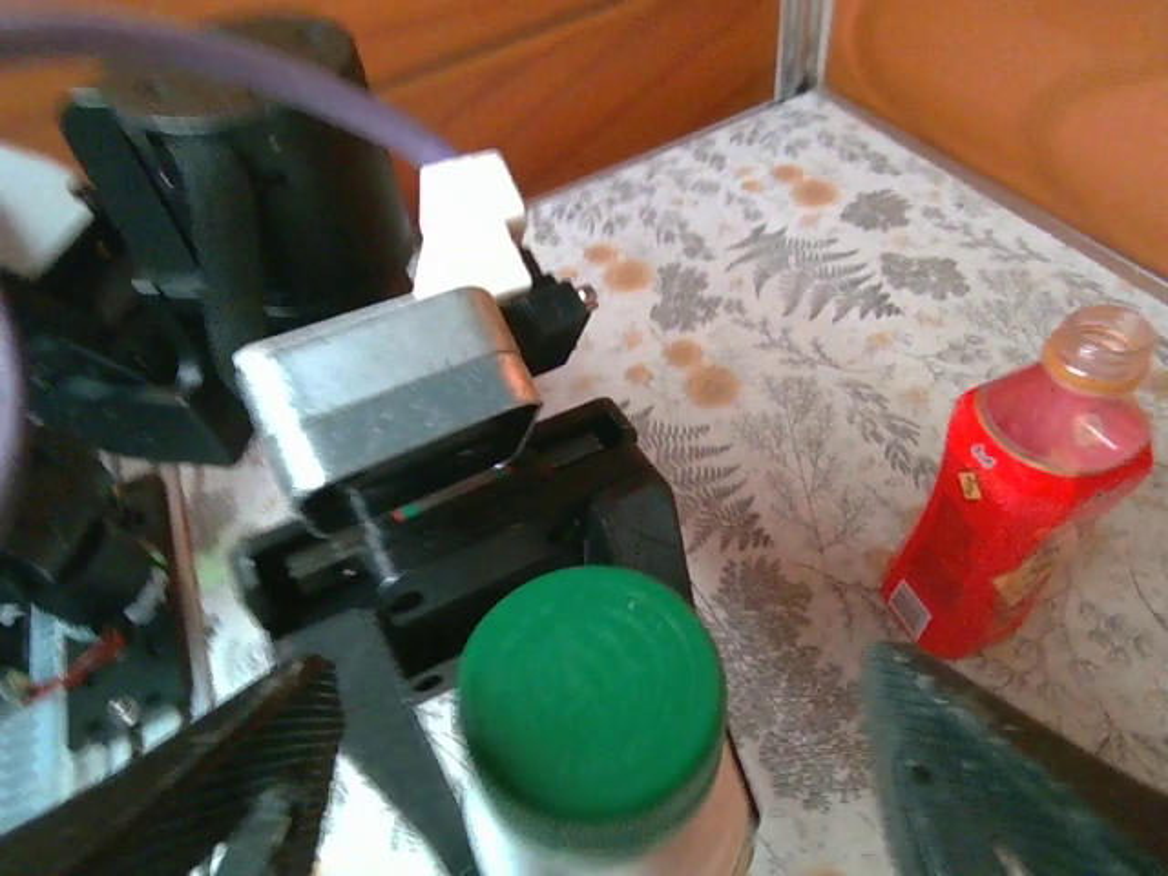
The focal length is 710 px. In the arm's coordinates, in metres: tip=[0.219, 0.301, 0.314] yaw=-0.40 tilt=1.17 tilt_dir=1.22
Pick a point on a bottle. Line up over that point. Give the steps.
Bottle: at (1048, 442)
Where the gripper would land: (601, 683)
Offset right in the image ≈ 0.150 m
Offset up in the image ≈ 0.126 m
Image right, in the arm's axes = (cos(yaw), sin(yaw)) = (cos(-0.40), sin(-0.40)) = (0.921, -0.389)
Image up, in the arm's axes = (-sin(yaw), cos(yaw)) = (0.389, 0.921)
Move = offset right × image right + offset up × image up = 0.150 × (0.921, -0.389) + 0.126 × (0.389, 0.921) = (0.187, 0.058) m
Goal = tip + move = (0.219, 0.301) + (0.187, 0.058) = (0.406, 0.359) m
Distance to move = √(0.187² + 0.058²) = 0.196 m
Lined up before the move (within 0.02 m)? 0.196 ≥ 0.02, so no
